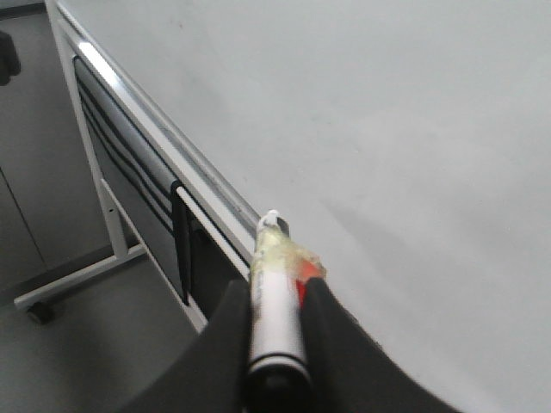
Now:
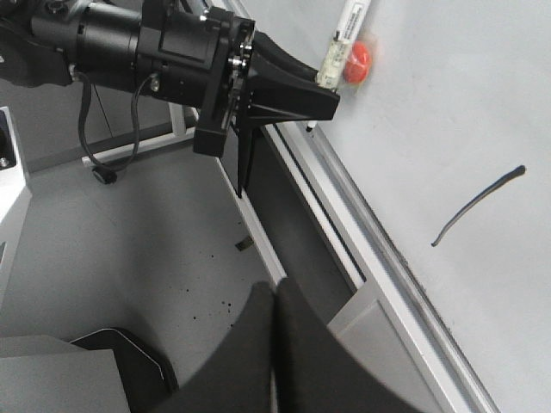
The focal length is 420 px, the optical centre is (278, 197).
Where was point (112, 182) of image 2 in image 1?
[50, 321]
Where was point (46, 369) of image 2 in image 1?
out of view
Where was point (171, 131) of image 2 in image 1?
[112, 253]
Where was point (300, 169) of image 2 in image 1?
[238, 252]
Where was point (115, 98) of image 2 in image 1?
[47, 228]
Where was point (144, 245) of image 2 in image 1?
[90, 386]
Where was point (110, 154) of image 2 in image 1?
[46, 289]
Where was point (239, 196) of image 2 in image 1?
[187, 302]
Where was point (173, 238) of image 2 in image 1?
[124, 371]
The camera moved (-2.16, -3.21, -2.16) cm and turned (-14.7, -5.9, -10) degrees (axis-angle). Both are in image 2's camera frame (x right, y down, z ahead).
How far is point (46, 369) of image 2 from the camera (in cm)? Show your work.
Same point in image 1: out of view, so can't triangulate
Depth by eye ≈ 63.5 cm
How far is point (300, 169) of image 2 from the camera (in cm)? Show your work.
Same point in image 1: (238, 252)
Lens distortion: small
Without the rotation = (238, 252) rotated by (14.7, 5.9, 10) degrees = (282, 140)
Shift in y = 140 − 169 = -29 px
Pixels from centre = 140 − 197 = -57 px
Depth = (focal length × move down − pixels from centre × move ahead) ÷ shift = (420 × (-3.21) − (-57) × (-2.16)) ÷ (-29) = (-1348.2 − 123.12) ÷ (-29) = -1471.32 ÷ (-29) = 50.7 cm
